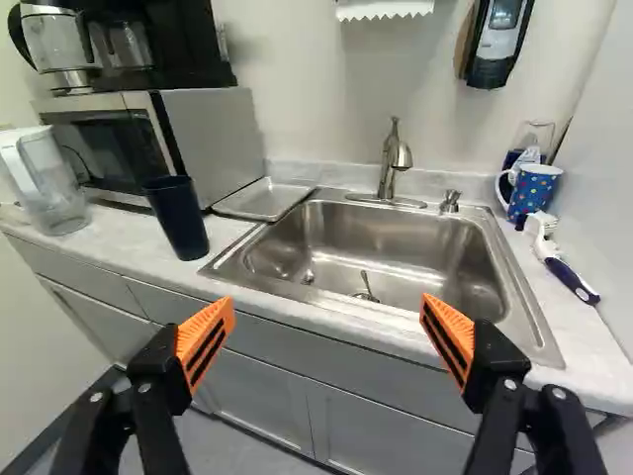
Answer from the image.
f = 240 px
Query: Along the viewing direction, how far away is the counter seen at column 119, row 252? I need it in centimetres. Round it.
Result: 56
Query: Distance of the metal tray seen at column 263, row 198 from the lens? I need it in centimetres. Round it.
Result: 82
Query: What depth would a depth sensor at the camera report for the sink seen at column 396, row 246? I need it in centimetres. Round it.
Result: 77
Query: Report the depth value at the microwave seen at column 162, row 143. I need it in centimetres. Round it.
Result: 54
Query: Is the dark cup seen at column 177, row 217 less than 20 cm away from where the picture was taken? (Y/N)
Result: N
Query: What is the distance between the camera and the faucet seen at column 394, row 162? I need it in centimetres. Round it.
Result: 52
